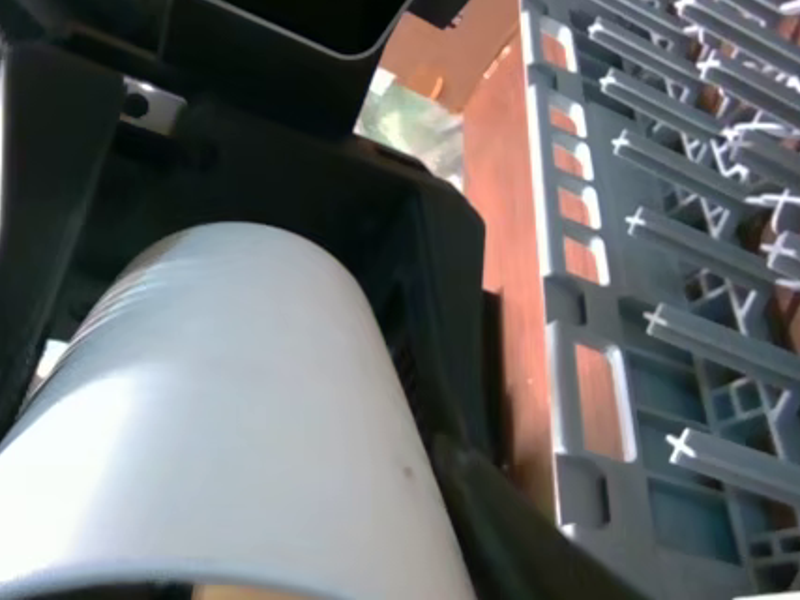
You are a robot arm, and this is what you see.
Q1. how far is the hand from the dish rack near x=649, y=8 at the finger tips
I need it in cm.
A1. approximately 44.2 cm

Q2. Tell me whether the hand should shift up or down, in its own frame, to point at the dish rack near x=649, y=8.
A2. up

